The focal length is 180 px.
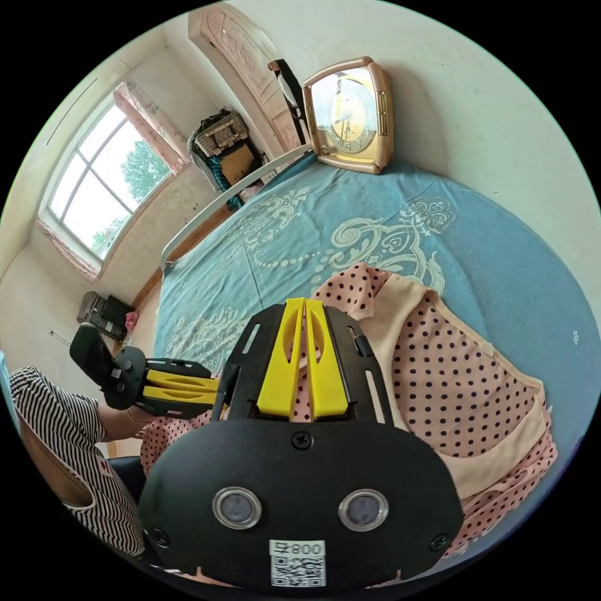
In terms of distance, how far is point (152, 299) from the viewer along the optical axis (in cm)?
285.7

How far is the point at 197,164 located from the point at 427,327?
3016 millimetres

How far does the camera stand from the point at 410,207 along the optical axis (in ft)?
1.147

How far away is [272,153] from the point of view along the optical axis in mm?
1583

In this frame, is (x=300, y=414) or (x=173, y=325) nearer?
(x=300, y=414)

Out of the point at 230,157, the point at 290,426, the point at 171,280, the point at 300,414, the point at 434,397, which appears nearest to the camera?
the point at 290,426

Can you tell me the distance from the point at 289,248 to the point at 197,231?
3.357 metres

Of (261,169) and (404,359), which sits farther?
(261,169)

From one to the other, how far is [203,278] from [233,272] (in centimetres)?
17.9

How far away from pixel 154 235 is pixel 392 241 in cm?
400.0

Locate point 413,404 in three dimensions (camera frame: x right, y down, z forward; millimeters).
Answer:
(152, 135, 191)

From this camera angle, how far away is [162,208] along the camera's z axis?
2.267 meters

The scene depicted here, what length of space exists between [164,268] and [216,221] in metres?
2.641

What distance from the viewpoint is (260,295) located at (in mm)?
428

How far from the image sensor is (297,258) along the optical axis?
435 mm

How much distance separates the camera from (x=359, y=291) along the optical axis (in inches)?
11.33

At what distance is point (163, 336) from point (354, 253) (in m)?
0.728

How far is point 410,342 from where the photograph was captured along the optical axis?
0.232 m

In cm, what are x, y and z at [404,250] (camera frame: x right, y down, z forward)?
(20.5, -11.3, 31.3)

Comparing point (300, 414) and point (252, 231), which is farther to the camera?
point (252, 231)

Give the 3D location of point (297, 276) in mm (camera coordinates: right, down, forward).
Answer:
(-15, -69, 405)

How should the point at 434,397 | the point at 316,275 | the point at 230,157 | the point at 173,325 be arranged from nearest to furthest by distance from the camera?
the point at 434,397
the point at 316,275
the point at 173,325
the point at 230,157

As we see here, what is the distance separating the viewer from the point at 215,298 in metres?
0.508
